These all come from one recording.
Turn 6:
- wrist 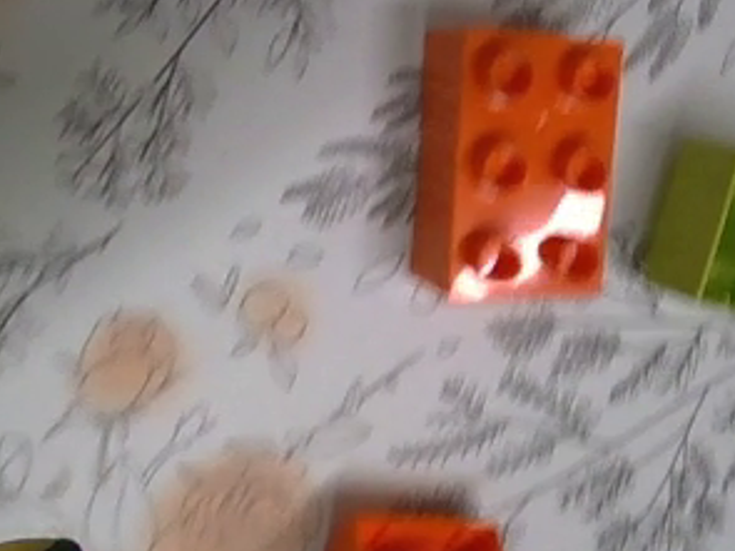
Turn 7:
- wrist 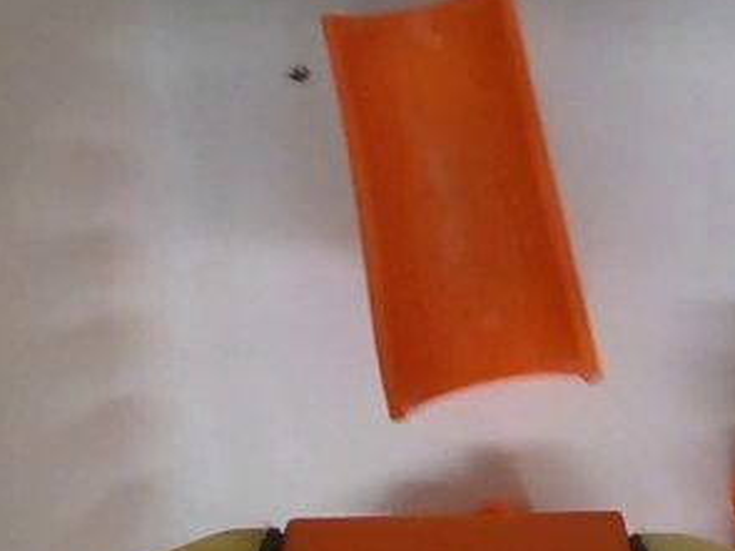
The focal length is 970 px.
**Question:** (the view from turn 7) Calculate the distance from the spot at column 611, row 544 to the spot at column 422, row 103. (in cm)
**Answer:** 9.2 cm

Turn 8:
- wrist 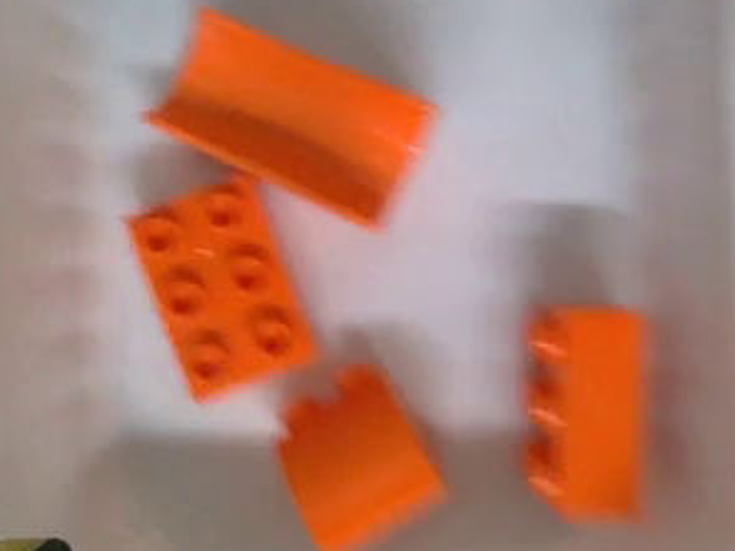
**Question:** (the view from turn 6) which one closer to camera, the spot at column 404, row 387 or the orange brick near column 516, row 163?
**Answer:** the orange brick near column 516, row 163

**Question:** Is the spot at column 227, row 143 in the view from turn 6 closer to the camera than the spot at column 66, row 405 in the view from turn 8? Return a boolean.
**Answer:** true

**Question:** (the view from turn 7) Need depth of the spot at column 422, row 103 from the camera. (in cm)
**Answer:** 15.9 cm

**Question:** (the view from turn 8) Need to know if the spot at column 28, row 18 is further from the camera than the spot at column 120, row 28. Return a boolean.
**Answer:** false

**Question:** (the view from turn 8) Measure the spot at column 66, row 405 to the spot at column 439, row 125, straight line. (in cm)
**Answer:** 11.3 cm

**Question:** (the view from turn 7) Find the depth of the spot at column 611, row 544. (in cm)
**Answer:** 8.4 cm

